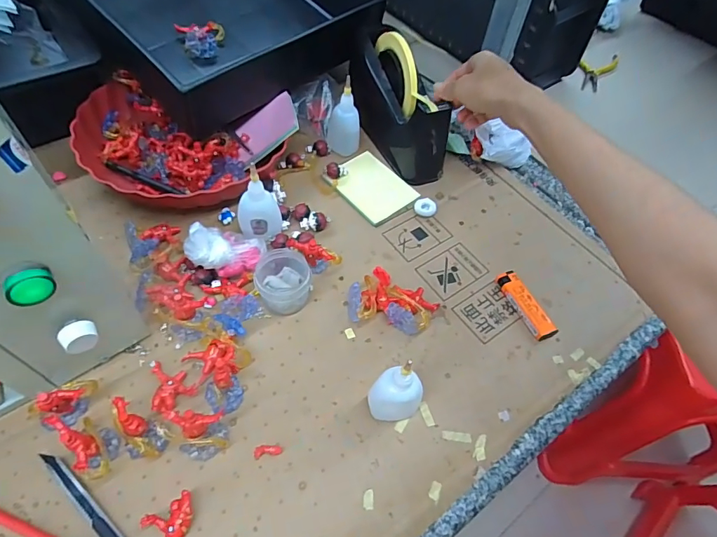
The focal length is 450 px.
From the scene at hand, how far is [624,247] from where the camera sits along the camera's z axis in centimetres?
32.3

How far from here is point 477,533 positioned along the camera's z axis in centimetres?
100.2

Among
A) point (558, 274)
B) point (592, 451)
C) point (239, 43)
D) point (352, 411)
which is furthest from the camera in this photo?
point (592, 451)

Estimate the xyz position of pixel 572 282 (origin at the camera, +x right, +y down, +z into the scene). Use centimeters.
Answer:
(24.2, 1.6, 50.3)

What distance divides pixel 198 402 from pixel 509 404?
0.284 meters

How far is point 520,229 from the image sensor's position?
0.545 m

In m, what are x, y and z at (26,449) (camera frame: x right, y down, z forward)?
(-0.273, 0.149, 0.367)

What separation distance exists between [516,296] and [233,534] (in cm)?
34.3

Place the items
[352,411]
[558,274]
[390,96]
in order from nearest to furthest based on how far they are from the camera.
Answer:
[352,411] < [558,274] < [390,96]

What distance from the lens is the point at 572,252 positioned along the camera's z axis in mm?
529

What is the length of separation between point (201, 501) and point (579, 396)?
14.09 inches

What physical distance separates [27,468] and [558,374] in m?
0.473

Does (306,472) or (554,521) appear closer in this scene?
(306,472)

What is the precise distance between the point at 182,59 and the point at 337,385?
471mm

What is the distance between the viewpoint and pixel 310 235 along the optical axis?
505 millimetres

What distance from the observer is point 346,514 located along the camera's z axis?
0.356 m

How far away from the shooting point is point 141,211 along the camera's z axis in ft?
1.689

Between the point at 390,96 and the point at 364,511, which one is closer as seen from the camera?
the point at 364,511

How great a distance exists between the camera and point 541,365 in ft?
1.447

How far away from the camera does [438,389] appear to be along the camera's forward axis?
1.377 feet

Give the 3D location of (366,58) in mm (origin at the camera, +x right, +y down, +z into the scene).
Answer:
(11, -274, 580)

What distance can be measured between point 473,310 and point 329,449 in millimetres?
207

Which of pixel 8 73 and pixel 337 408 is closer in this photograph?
pixel 337 408
